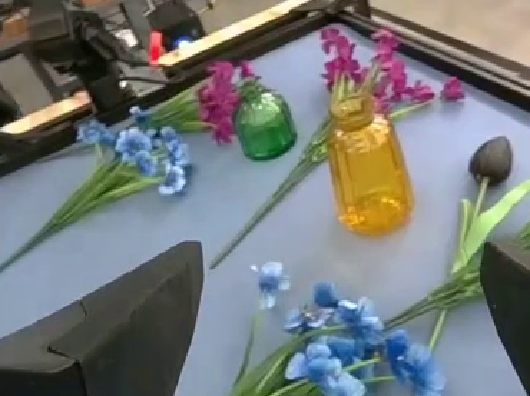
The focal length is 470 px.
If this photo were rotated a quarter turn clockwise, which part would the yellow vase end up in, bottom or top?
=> bottom
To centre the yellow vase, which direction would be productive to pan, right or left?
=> right
